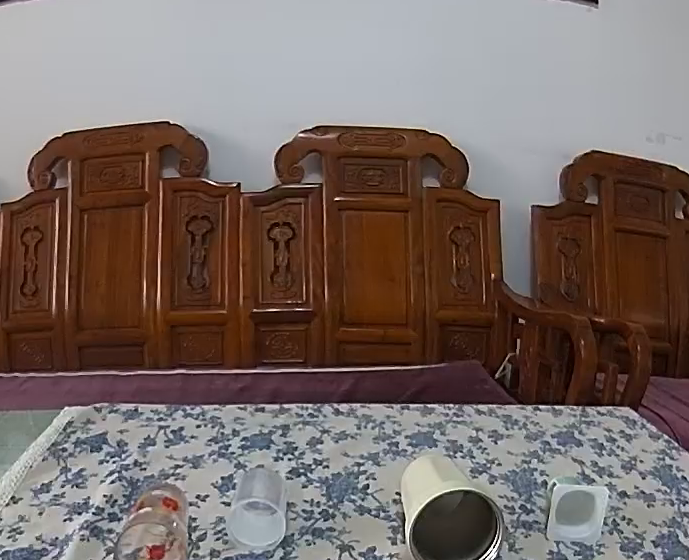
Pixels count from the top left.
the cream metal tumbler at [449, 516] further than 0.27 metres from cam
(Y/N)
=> Y
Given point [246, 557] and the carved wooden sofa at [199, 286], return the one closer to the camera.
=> point [246, 557]
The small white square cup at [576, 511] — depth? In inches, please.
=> 23.3 inches
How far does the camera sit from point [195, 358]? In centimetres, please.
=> 160.5 centimetres
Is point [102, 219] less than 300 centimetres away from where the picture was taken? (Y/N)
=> Y
